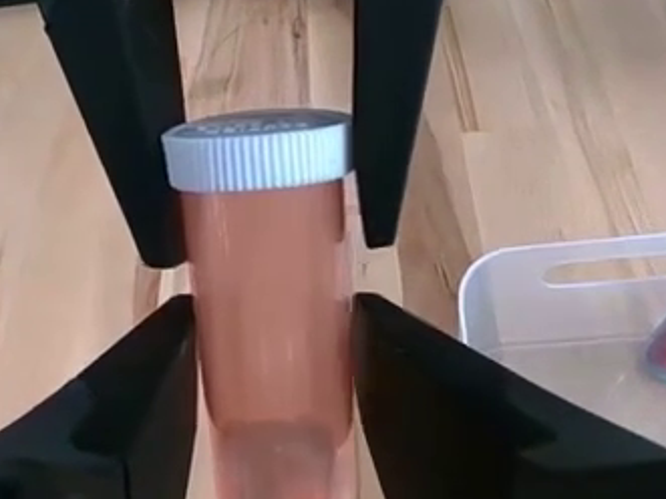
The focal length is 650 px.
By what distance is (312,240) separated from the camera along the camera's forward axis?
90 millimetres

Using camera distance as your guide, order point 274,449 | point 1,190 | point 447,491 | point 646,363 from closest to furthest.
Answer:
point 447,491
point 274,449
point 646,363
point 1,190

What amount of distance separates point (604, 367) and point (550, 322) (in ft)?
0.10

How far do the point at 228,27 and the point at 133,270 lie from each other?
20.4cm

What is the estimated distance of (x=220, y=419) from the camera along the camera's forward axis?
0.328 feet

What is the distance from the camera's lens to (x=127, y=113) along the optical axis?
0.279 ft

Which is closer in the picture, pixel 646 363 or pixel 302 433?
pixel 302 433

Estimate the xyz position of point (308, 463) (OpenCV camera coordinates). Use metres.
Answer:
(-0.004, 0.032, 0.100)

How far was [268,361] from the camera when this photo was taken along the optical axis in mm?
94

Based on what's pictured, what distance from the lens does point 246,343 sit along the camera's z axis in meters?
0.09

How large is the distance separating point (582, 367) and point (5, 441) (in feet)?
1.01

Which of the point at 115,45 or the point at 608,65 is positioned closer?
the point at 115,45

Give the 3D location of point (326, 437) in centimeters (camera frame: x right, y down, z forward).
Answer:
(-0.1, 2.8, 10.1)

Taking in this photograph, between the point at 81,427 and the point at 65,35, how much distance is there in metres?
0.05

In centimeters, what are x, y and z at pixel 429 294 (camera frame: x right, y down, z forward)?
(4.8, 2.3, 35.0)

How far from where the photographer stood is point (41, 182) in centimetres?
39.4

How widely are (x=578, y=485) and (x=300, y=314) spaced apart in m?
0.05

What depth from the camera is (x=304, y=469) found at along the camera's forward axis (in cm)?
10.0

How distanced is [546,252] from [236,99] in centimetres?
23.3

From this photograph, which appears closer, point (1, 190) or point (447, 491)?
point (447, 491)

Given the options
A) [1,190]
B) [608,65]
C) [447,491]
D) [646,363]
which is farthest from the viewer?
[608,65]

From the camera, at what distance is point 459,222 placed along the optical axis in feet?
1.22

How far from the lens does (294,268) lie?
90 mm
